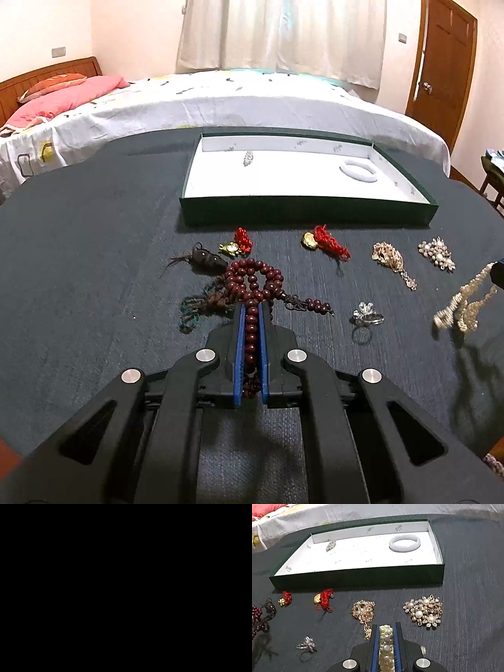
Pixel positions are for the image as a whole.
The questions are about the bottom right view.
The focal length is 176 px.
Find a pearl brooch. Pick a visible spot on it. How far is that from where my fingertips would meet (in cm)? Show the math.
Where the fingertips would meet: pixel (387, 634), depth ≈ 12.9 cm
Pearl brooch: pixel (424, 611), depth ≈ 21.4 cm
Forward = object depth - fingertip depth = 21.4 - 12.9 = 8.5 cm
Right of the fingertips ≈ 4.6 cm
Down from the fingertips ≈ -0.5 cm
Straight-line distance = sqrt(forward^2 + right^2 + down^2) = sqrt(8.5^2 + 4.6^2 + (-0.5)^2) = 9.7 cm
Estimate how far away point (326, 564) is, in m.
0.359
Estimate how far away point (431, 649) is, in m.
0.180
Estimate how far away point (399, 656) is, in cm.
8.7
